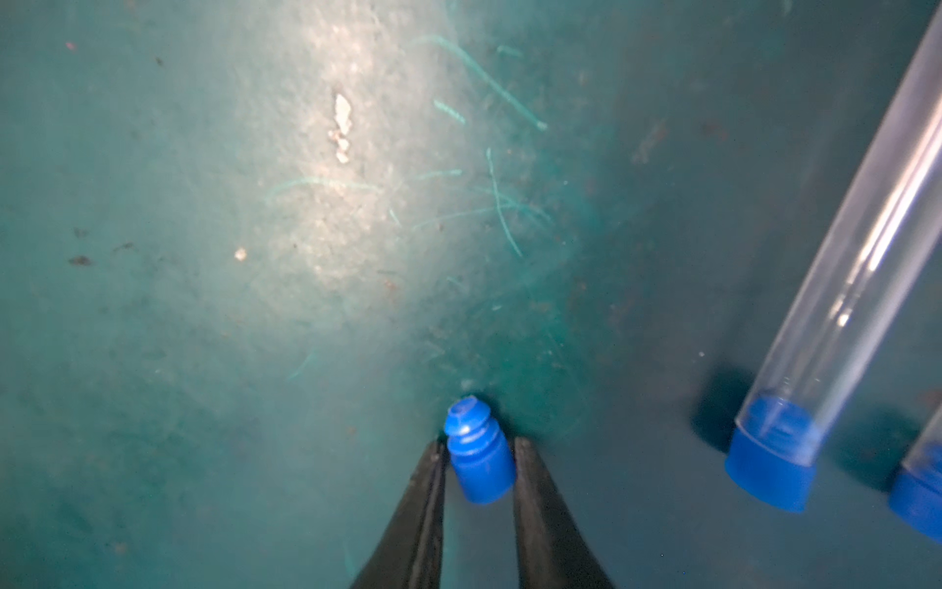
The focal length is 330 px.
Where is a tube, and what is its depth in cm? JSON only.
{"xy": [802, 406], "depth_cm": 8.7}
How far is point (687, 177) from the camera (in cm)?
7.7
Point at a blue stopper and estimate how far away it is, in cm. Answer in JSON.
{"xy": [479, 448], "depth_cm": 8.5}
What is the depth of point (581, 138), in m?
0.077
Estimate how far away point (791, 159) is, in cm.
7.5
